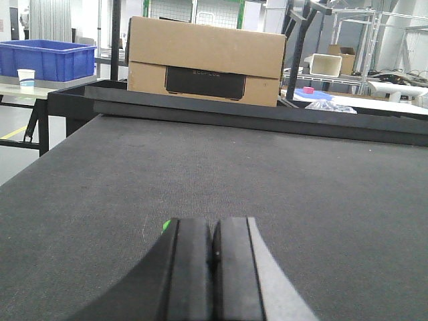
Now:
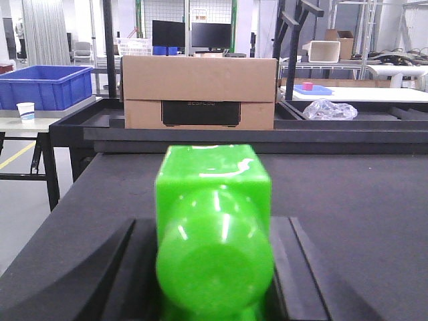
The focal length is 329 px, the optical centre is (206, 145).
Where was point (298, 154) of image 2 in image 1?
[299, 134]
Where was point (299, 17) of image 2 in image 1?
[307, 16]
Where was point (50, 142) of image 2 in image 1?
[47, 110]
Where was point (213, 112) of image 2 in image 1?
[217, 84]
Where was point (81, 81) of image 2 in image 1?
[85, 58]
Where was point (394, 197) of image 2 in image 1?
[395, 172]
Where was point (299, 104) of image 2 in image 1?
[299, 103]
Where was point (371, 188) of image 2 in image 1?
[372, 164]
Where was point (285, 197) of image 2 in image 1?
[285, 162]
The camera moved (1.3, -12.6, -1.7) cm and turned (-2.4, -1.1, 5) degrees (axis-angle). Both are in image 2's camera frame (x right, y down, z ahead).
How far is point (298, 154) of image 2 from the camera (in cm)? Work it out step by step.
In image 1: (299, 134)
Lens distortion: small
Without the rotation = (299, 134) rotated by (2.4, 1.1, -5) degrees = (304, 112)
Shift in y = 112 - 154 = -42 px
Pixels from centre = 112 - 145 = -33 px
Depth = (focal length * move down - pixels from centre * move ahead) / shift = (329 * (-12.6) - (-33) * (-1.7)) / (-42) = (-4145.4 - 56.1) / (-42) = -4201.5 / (-42) = 100.0 cm
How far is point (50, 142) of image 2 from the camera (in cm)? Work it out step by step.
In image 1: (47, 110)
Lens distortion: small
Without the rotation = (47, 110) rotated by (2.4, 1.1, -5) degrees = (51, 110)
Shift in y = 110 - 142 = -32 px
Pixels from centre = 110 - 145 = -35 px
Depth = (focal length * move down - pixels from centre * move ahead) / shift = (329 * (-12.6) - (-35) * (-1.7)) / (-32) = (-4145.4 - 59.5) / (-32) = -4204.9 / (-32) = 131.4 cm
